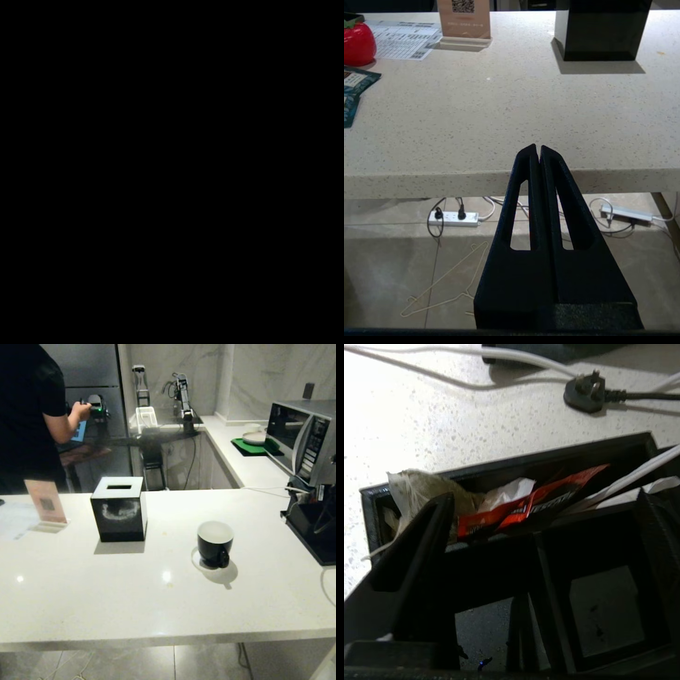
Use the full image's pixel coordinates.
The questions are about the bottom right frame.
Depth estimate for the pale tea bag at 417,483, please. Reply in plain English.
The distance between the lens and the pale tea bag at 417,483 is 137 millimetres.
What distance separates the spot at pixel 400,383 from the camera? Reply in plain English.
The spot at pixel 400,383 has a depth from the camera of 298 millimetres.
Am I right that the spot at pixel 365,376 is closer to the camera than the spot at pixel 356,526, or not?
No
